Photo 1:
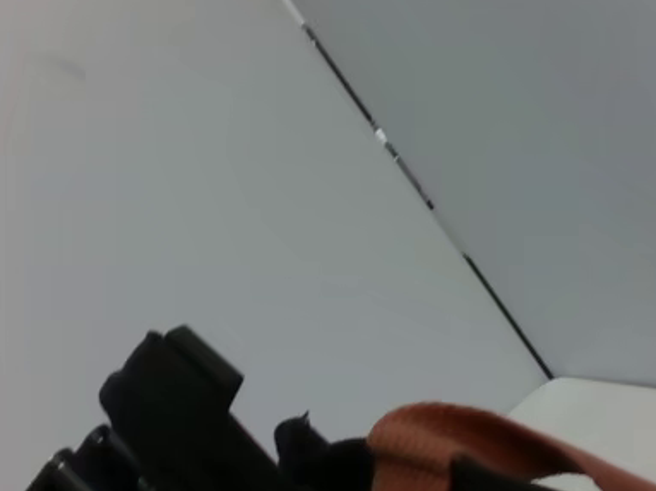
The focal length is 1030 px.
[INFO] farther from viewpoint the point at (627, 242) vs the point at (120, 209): The point at (120, 209).
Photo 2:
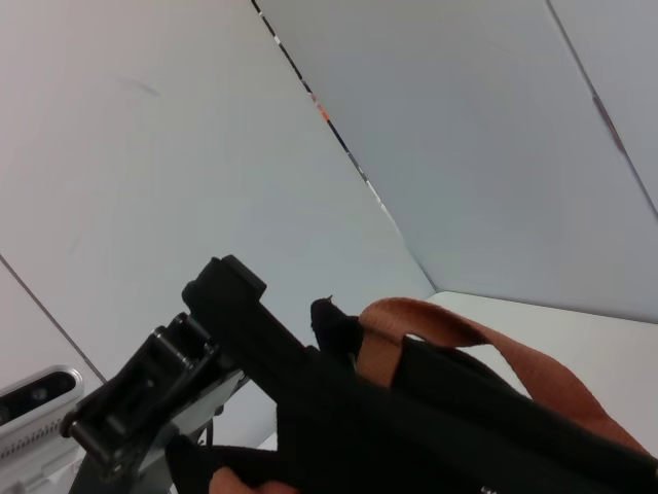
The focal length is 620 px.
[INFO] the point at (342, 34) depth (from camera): 0.657 meters.
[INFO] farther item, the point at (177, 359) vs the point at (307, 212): The point at (307, 212).
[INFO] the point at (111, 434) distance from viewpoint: 0.189 meters.
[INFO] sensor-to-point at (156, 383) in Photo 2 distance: 0.191 meters.
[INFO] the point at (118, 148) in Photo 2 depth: 0.701 meters.
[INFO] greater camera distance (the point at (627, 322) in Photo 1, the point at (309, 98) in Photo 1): The point at (309, 98) in Photo 1.
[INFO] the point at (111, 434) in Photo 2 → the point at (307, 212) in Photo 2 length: 0.615 meters.
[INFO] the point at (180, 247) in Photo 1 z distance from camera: 0.767 meters.
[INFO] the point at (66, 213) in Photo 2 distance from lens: 0.684 meters.
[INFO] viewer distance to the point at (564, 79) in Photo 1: 0.587 meters.
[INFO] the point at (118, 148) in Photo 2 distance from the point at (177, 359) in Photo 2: 0.567 meters.
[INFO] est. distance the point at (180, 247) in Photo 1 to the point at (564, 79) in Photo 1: 0.317 meters.
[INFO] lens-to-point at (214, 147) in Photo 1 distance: 0.778 meters.
